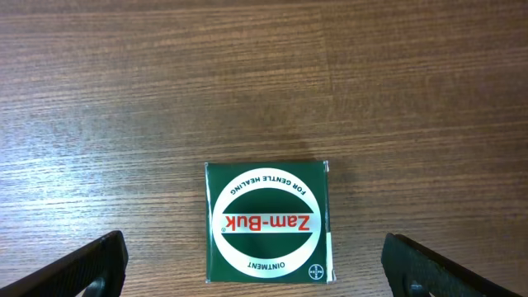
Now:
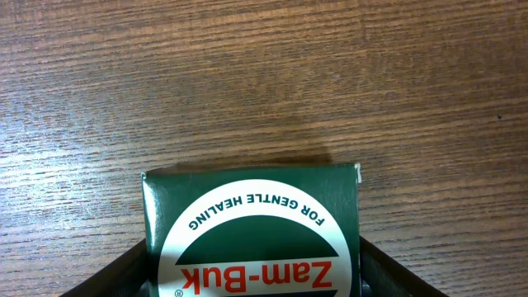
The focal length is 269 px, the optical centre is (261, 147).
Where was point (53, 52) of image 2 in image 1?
[142, 90]
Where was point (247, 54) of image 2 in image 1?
[259, 96]
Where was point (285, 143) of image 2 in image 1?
[280, 151]
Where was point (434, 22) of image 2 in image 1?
[375, 80]
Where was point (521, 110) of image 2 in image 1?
[429, 136]
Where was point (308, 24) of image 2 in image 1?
[297, 79]
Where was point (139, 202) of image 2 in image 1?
[188, 183]
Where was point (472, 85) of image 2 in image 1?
[398, 119]
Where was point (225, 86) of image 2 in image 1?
[245, 114]
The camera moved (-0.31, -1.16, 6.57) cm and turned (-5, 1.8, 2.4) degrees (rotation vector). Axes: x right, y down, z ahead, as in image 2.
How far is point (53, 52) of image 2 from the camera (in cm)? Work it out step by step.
In image 1: (142, 90)
Lens distortion: small
With the camera's turn undone = (142, 90) rotated by (5, -1.8, -2.4) degrees = (126, 69)
Shift in x = 126 - 53 = 73 px
Pixels from centre = 126 - 261 = -135 px
Depth = (focal length × move right - pixels from centre × move ahead) / shift = (269 × (-0.31) - (-135) × 6.57) / 73 = (-83.39 - (-886.95)) / 73 = 803.56 / 73 = 11.0 cm
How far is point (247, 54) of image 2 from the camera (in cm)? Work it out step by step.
In image 1: (259, 96)
Lens distortion: small
With the camera's turn undone = (259, 96) rotated by (5, -1.8, -2.4) degrees = (248, 71)
Shift in y = 71 - 54 = 17 px
Pixels from centre = 71 - 147 = -76 px
Depth = (focal length × move down - pixels from centre × move ahead) / shift = (269 × (-1.16) - (-76) × 6.57) / 17 = (-312.04 - (-499.32)) / 17 = 187.28 / 17 = 11.0 cm
